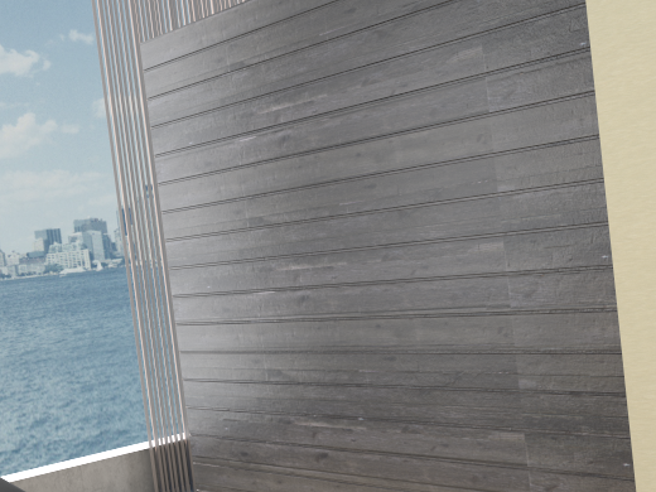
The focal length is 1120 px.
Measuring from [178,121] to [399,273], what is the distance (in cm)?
146

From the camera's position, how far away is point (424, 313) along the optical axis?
3.84 metres

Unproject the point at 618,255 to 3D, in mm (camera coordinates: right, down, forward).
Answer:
(566, 18, 2163)

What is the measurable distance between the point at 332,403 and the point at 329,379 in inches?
3.7

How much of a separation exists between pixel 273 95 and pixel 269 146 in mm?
201

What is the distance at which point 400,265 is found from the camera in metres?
3.91

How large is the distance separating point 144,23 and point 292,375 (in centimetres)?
213

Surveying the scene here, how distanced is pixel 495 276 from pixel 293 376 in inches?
46.0

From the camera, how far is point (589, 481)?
3356 millimetres

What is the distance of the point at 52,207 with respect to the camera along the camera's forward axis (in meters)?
33.4

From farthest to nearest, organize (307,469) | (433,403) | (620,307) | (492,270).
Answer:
(307,469) → (433,403) → (492,270) → (620,307)

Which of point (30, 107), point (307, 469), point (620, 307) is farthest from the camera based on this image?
point (30, 107)

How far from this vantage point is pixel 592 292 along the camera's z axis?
329 centimetres

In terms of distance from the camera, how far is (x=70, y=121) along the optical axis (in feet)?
110

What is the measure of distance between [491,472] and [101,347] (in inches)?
1216

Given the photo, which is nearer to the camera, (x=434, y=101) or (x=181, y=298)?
(x=434, y=101)

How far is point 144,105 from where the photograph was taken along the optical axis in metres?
5.59

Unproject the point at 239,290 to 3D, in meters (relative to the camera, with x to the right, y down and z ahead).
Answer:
(-0.37, 0.19, 4.66)

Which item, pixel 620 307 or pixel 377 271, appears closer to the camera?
pixel 620 307

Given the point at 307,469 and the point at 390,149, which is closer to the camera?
the point at 390,149

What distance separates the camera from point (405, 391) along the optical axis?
3945mm

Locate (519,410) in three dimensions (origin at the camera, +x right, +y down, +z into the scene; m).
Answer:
(0.61, 0.53, 3.55)

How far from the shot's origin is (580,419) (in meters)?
3.36
